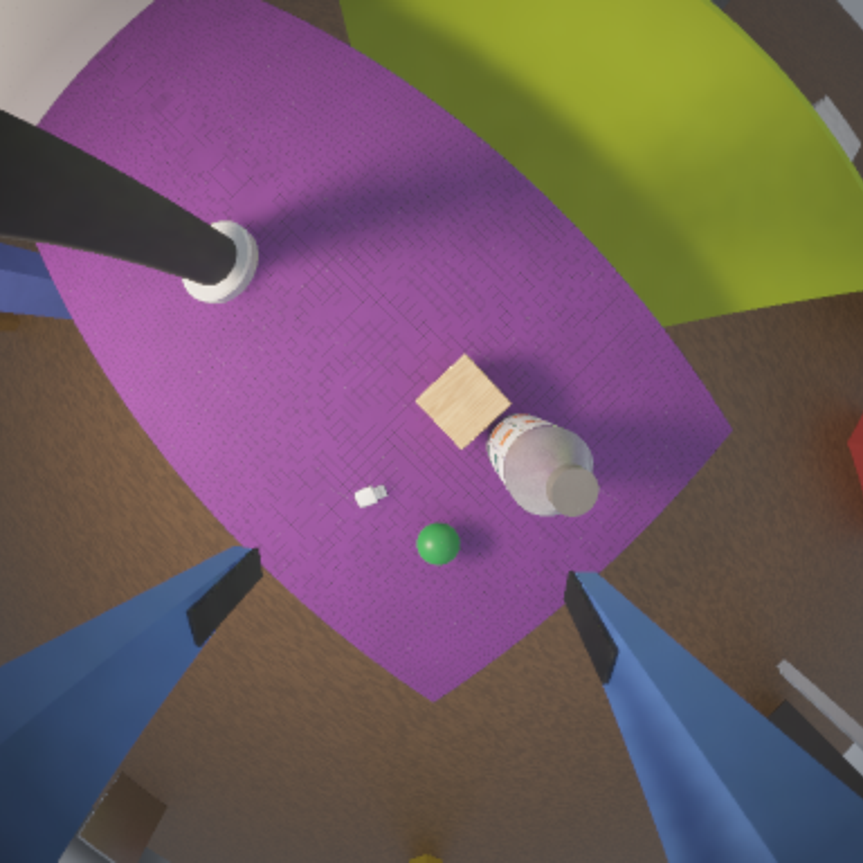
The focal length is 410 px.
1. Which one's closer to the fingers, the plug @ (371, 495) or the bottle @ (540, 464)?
bottle
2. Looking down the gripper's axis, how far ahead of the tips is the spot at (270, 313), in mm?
287
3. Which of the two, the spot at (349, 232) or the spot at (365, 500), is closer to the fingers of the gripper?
spot at (365, 500)
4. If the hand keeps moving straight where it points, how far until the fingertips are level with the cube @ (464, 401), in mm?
236
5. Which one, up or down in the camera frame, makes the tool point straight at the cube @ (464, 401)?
up
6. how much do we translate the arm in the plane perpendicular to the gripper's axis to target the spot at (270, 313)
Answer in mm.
left: 177; up: 125
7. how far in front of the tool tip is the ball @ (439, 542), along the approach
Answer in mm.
250
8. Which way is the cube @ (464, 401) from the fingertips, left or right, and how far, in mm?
right: 21
